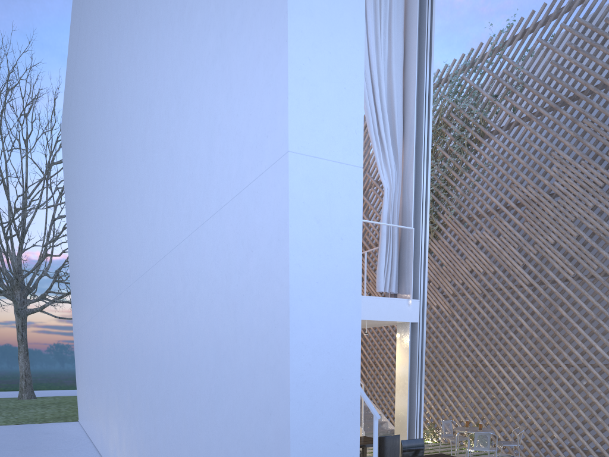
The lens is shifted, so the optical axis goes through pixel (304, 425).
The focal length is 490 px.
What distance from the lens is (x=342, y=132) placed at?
1090mm

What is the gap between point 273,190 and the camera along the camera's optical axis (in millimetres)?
1108

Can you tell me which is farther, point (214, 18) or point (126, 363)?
point (126, 363)

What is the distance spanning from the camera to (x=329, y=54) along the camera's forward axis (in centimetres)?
105

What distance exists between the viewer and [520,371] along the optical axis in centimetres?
491

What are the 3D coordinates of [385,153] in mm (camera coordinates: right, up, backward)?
(572, 1928, -3476)

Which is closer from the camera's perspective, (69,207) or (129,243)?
(129,243)

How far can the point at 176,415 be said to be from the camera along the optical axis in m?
2.06

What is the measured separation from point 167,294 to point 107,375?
231 cm

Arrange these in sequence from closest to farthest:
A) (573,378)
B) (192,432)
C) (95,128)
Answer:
(192,432)
(95,128)
(573,378)

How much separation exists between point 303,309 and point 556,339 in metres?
5.63

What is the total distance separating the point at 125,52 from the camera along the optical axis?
2542 millimetres

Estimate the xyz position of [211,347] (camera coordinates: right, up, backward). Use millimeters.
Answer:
(-301, 251, -1582)

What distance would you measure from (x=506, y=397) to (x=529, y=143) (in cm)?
239

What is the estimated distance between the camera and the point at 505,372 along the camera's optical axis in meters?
4.97

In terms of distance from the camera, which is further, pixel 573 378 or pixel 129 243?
pixel 573 378

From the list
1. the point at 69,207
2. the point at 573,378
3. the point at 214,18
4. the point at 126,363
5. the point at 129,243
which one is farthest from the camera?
the point at 69,207

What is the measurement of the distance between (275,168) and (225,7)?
1.91ft

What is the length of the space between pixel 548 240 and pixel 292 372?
4473 mm

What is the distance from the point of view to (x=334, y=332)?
1.14 m

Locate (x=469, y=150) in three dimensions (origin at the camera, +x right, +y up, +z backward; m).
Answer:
(1.75, 2.92, -5.19)

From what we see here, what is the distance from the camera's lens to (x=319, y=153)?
1.07m

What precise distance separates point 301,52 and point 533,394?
4.36 metres
